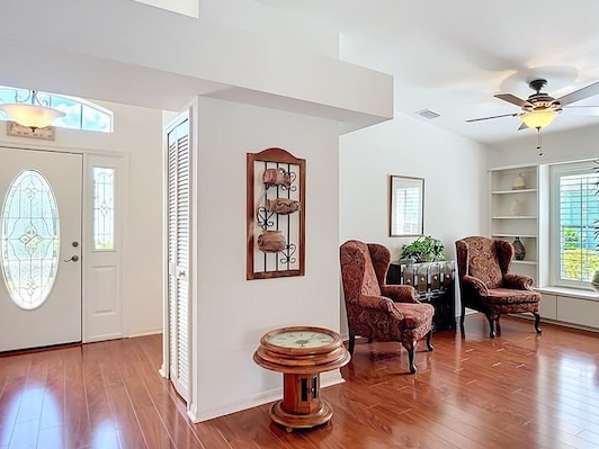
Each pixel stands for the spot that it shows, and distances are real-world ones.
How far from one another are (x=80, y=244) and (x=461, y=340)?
4.40 m

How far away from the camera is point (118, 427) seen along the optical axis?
2654 millimetres

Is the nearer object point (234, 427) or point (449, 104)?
point (234, 427)

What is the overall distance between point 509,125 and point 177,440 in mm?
5183

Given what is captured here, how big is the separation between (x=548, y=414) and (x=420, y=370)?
1.08 metres

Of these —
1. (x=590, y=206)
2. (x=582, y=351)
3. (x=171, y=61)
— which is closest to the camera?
(x=171, y=61)

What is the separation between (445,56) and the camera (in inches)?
143

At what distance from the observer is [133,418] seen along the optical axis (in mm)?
2778

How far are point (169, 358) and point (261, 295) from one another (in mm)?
1097

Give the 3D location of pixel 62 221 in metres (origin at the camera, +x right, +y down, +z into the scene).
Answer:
(-2.55, -0.04, 4.42)

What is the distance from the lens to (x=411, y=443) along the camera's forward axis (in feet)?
7.96

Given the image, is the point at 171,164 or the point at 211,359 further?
the point at 171,164

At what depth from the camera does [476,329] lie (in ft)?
16.6

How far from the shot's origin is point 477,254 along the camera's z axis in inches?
210

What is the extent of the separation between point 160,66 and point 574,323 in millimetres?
5536

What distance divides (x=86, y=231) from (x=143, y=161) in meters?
1.03

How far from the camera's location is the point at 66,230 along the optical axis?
4.45 metres

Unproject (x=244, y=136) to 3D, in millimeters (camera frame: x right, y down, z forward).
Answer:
(-396, -642, 2934)

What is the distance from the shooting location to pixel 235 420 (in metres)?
2.76

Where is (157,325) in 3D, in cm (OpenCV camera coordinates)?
(-172, 123, 496)

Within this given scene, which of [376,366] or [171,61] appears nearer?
[171,61]

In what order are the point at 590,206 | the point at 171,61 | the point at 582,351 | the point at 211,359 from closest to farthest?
1. the point at 171,61
2. the point at 211,359
3. the point at 582,351
4. the point at 590,206

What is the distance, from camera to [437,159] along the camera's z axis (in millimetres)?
5614
